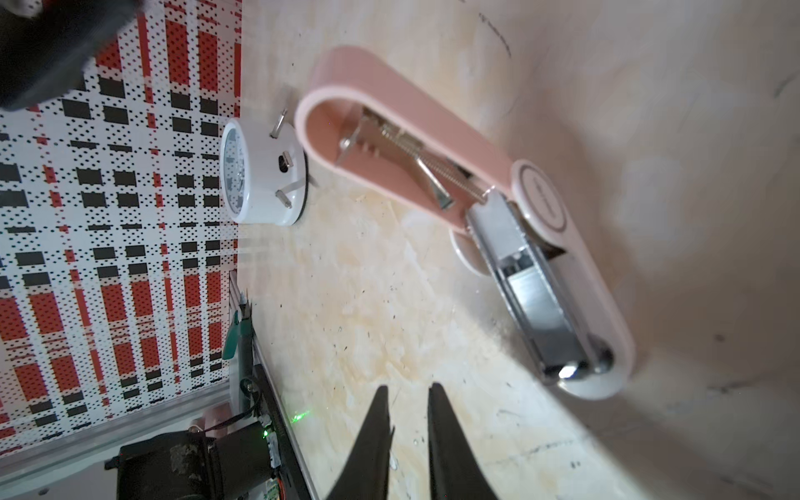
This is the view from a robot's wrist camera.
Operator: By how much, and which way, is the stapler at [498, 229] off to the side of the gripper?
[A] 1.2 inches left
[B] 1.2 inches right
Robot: [B] 1.2 inches right
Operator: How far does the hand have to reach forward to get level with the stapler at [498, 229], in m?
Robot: 0.017 meters.
